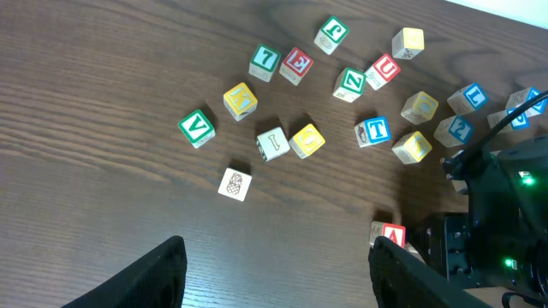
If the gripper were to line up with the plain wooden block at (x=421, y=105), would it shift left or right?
right
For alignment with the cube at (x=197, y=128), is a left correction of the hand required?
yes
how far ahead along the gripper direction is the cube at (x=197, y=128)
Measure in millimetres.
roughly 223 millimetres
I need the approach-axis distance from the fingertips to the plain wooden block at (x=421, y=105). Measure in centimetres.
roughly 28.4 centimetres
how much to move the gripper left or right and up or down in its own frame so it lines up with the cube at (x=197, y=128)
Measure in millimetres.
left 89 millimetres and down 40 millimetres
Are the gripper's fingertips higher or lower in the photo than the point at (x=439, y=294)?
higher
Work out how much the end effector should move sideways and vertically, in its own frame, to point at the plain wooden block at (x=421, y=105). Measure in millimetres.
right 191 millimetres and down 30 millimetres
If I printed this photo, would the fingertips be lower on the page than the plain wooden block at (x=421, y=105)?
yes
